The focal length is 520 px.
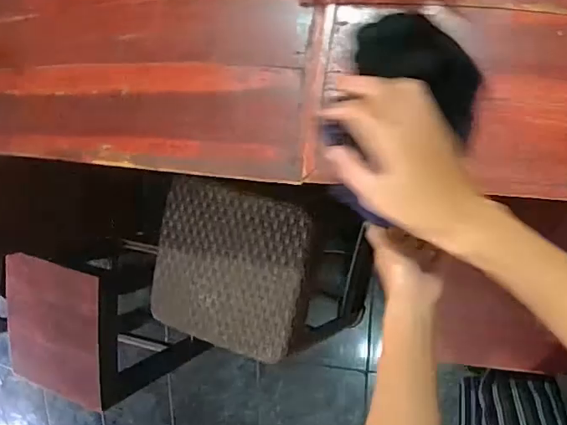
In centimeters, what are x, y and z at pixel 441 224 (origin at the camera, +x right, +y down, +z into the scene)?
(11.6, 0.8, 36.5)

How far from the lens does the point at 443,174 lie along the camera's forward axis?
0.37 meters

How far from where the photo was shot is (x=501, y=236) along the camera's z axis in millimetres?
354

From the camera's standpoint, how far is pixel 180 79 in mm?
554

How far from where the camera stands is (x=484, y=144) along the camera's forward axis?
43.5cm

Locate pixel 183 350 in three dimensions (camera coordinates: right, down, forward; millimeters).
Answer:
(-248, 313, 1175)

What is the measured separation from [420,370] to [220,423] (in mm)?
1207

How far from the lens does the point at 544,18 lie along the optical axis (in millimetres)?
415

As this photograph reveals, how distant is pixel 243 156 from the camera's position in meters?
0.53

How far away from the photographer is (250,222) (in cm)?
84.4

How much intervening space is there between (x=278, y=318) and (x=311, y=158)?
0.41 metres

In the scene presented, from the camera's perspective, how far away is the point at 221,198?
85.6 cm

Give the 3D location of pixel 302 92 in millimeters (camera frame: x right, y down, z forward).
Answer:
(15, -118, 505)

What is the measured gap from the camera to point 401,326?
0.45m
